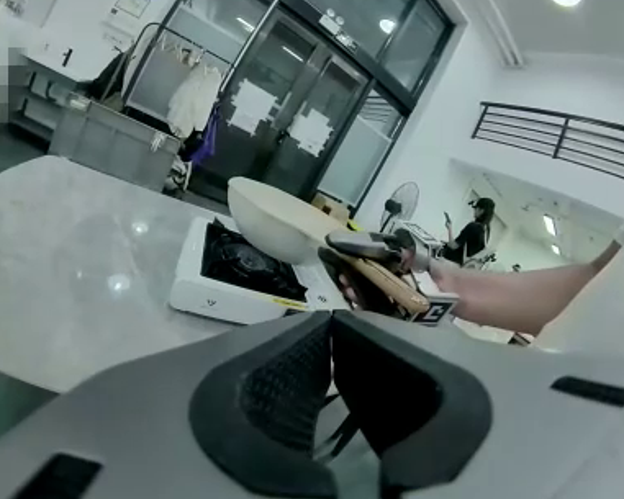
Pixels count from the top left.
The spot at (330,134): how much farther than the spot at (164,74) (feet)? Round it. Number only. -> 4
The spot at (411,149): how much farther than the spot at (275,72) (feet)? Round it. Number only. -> 3
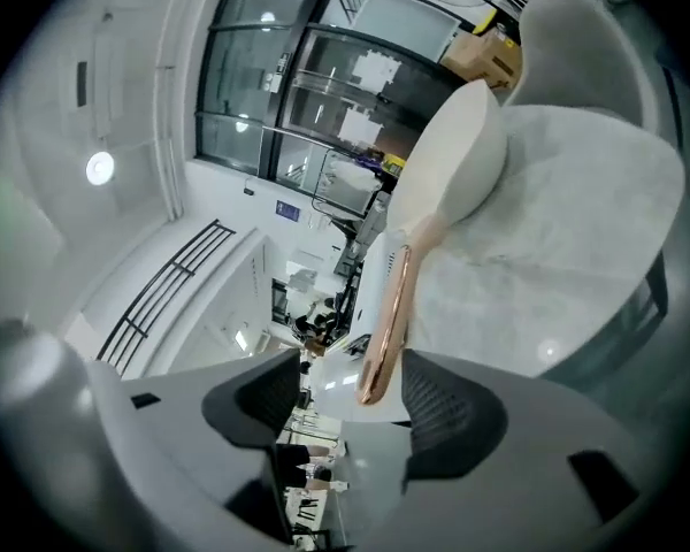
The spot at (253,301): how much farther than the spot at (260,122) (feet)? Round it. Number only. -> 9
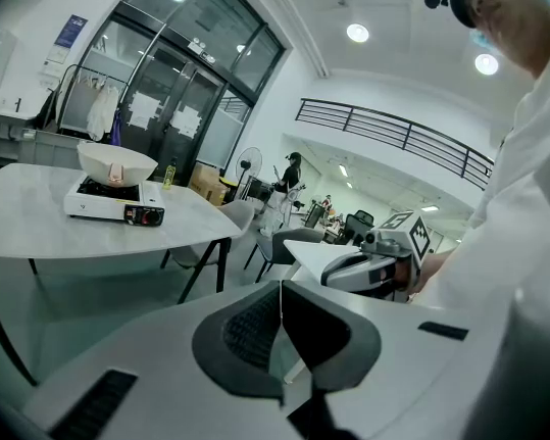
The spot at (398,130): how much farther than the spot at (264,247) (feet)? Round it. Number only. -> 4
